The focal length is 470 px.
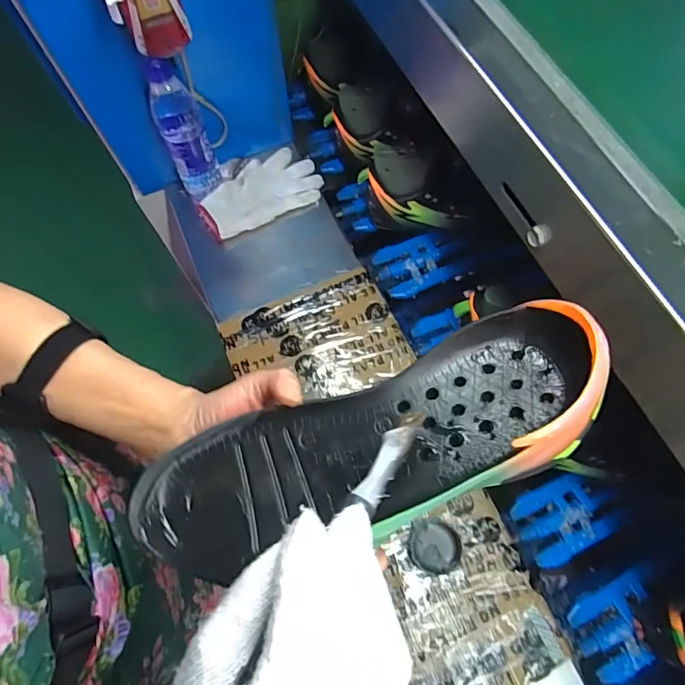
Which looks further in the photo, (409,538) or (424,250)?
(424,250)

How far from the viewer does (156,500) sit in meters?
0.293

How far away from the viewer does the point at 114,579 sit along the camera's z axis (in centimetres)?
33.3

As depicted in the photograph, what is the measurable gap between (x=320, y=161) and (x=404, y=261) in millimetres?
264

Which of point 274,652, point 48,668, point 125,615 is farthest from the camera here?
point 125,615

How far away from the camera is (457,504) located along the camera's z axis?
59.2cm

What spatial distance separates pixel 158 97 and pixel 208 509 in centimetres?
56.6

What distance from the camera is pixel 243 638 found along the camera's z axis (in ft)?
0.632

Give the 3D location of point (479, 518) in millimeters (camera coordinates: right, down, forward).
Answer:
(172, 221, 587)

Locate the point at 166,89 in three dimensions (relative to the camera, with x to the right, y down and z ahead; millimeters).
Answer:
(-228, -327, 605)

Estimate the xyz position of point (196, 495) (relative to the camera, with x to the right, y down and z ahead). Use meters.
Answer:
(-0.092, 0.097, 0.296)

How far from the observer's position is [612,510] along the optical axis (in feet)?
2.071

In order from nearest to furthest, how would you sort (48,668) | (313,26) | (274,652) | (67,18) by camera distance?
(274,652)
(48,668)
(67,18)
(313,26)

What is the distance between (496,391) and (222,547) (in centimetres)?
18.5

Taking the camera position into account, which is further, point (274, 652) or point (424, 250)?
point (424, 250)

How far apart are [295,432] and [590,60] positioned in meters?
0.689

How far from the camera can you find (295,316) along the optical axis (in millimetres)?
694

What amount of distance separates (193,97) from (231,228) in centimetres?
18.4

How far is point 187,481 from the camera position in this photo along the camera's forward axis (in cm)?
30.1

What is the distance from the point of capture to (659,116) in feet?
2.167

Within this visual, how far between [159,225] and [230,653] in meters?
0.774

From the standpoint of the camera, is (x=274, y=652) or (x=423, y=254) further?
(x=423, y=254)

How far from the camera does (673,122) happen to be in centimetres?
65.6
